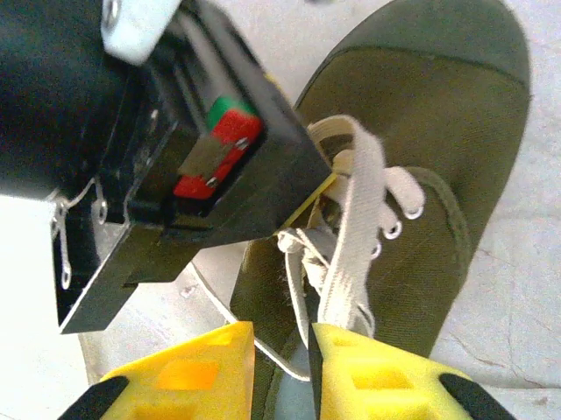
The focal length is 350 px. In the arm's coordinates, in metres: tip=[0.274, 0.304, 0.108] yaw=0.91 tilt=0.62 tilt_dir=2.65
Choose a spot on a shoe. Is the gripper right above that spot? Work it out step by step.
Shoe: pixel (429, 78)
Where the gripper would land: (295, 313)
Error right in the picture ~ 0.059 m
Error up in the picture ~ 0.099 m
Picture right, in the arm's axes = (cos(yaw), sin(yaw)) = (cos(0.91), sin(0.91)) = (0.614, 0.790)
Picture up, in the arm's axes = (-sin(yaw), cos(yaw)) = (-0.790, 0.614)
Move = error right * picture right + error up * picture up = 0.059 * (0.614, 0.790) + 0.099 * (-0.790, 0.614) = (-0.042, 0.107) m
New position = tip + move = (0.274, 0.304) + (-0.042, 0.107) = (0.232, 0.411) m
Distance to move = sqrt((-0.042)**2 + 0.107**2) = 0.115 m
Lined up (within 0.02 m)? 0.115 >= 0.02, so no
